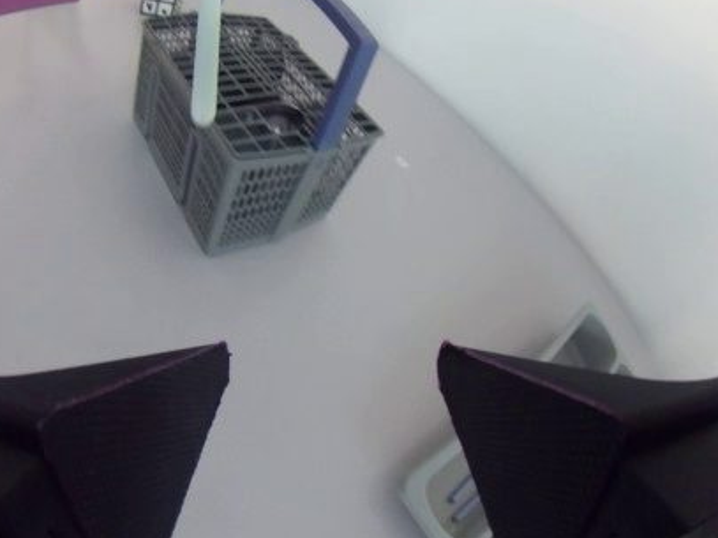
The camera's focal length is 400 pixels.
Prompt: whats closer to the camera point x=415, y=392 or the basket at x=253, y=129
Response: That would be the basket at x=253, y=129.

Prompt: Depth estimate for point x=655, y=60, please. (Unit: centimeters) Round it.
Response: Close to 45 centimeters.

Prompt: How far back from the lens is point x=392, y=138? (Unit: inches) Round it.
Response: Around 22 inches.

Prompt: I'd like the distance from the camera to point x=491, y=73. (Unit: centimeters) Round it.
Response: The camera is 66 centimeters from point x=491, y=73.

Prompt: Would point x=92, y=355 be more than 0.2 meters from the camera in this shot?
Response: Yes

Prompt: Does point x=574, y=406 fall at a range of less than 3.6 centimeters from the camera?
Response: No

